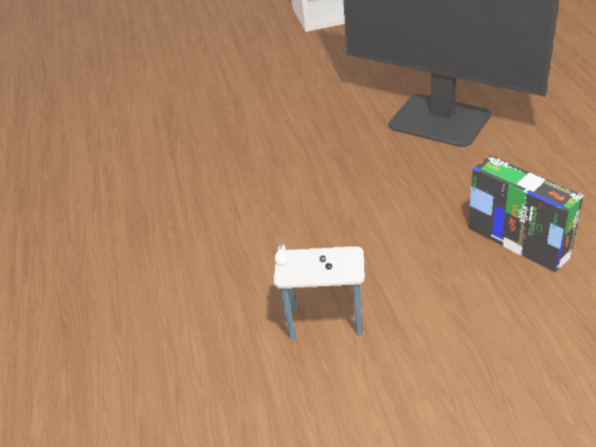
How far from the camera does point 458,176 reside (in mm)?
1703

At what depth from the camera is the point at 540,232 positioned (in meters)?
1.418

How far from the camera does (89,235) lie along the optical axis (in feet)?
5.519

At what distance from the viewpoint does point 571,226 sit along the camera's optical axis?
139.3 centimetres

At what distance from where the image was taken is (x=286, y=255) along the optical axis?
1322 mm

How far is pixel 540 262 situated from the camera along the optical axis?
1.459 metres

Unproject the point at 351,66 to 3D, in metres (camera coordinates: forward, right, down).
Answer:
(2.124, 0.151, -0.441)

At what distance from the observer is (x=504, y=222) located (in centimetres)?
147.6

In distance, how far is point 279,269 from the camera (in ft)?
4.339

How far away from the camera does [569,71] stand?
6.524 ft
